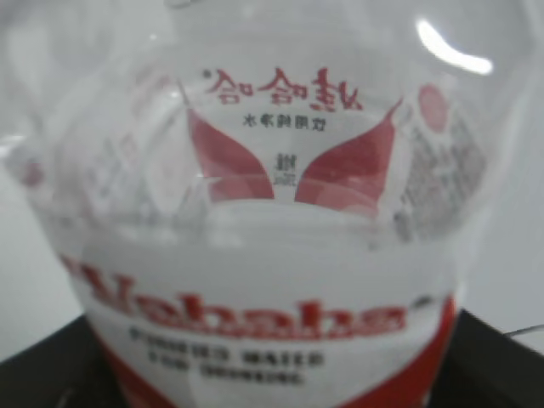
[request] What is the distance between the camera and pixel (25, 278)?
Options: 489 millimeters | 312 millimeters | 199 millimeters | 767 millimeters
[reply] 312 millimeters
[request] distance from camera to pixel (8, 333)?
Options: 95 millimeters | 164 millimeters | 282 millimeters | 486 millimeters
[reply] 282 millimeters
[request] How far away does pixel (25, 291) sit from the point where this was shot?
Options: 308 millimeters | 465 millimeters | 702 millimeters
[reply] 308 millimeters
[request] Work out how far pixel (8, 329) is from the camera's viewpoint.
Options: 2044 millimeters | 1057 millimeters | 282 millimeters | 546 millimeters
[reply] 282 millimeters
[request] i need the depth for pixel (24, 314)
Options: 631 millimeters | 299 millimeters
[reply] 299 millimeters
